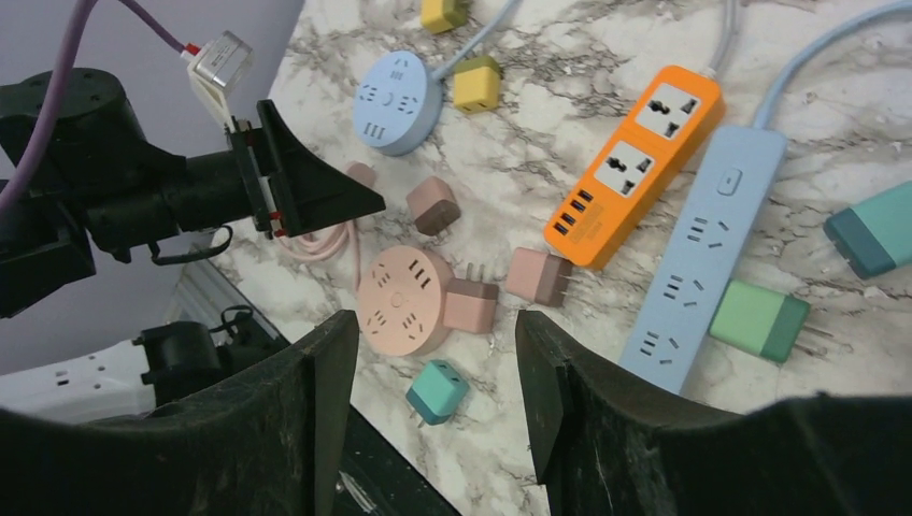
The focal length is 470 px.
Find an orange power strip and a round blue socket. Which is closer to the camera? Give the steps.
Orange power strip: at (672, 118), depth ≈ 33.0 cm
Round blue socket: at (397, 96), depth ≈ 49.3 cm
Comparison: 33.0 < 49.3
Answer: orange power strip
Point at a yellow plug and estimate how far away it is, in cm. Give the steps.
Location: (476, 77)
Edges: (476, 57), (476, 112)
Span in pixels = 112 − 57 = 55 px
Real span ≈ 5.1 cm
Distance = focal length × real span ÷ span in pixels = 470 × 5.1 ÷ 55 = 43.6 cm
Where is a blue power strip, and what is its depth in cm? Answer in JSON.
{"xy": [745, 153], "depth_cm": 30.2}
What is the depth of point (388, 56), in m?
0.51
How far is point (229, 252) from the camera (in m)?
0.69
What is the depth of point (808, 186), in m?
0.30
